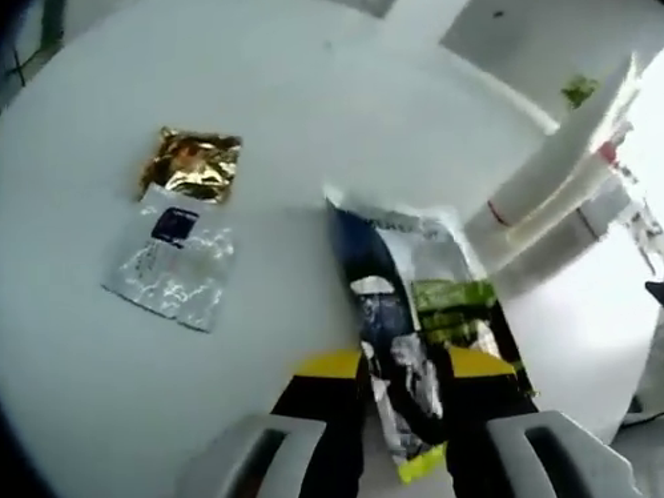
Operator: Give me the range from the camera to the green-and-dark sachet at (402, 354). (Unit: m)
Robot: That's 0.126 m.
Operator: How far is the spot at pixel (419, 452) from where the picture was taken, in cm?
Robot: Approximately 9.8 cm.
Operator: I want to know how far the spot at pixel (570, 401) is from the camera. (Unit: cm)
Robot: Around 13.7 cm.
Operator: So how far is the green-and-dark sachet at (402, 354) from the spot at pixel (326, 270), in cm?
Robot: Somewhere around 5.8 cm.
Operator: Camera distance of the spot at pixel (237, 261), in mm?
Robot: Approximately 136 mm.
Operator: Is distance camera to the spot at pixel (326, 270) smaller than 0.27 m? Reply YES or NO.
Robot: YES.
